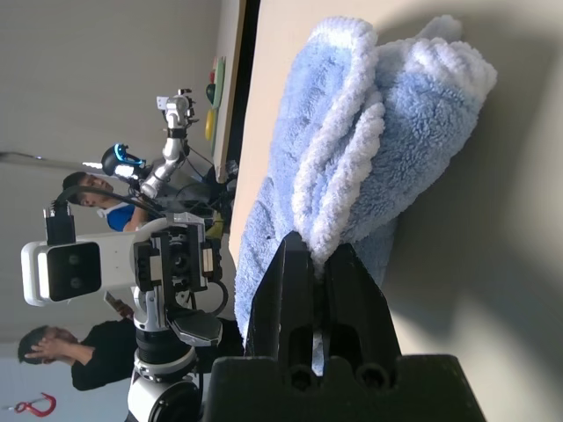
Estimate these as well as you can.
Prompt: Distance from the surface at 436,133 to the surface at 342,125, in mm? A rough figure will do. Number only.
Response: 28

Prompt: I need to know which is nearer the camera, the surface at 347,290 or the surface at 342,125.
Response: surface at 347,290

Prompt: What's the range from the camera to the surface at 348,99, in mm? A rough figure will do. Number only.
Response: 110

Prompt: distance camera the surface at 436,133
(in mm) A rough figure will do. Number only.
Response: 102

Prompt: Distance of the surface at 361,163 from the lens, in mm? A rough figure will do. Number only.
Response: 104

Prompt: Estimate how far from the lens the surface at 392,355 is. (in mm) A rough figure will do. Number only.
Response: 73

Prompt: Say the depth of the surface at 293,293. (in mm) A rough figure will do. Number only.
Response: 87

Prompt: If I drew a straight line from the surface at 293,293 to the surface at 361,163, how long would it be, in mm? A rough figure will do. Number only.
Response: 44

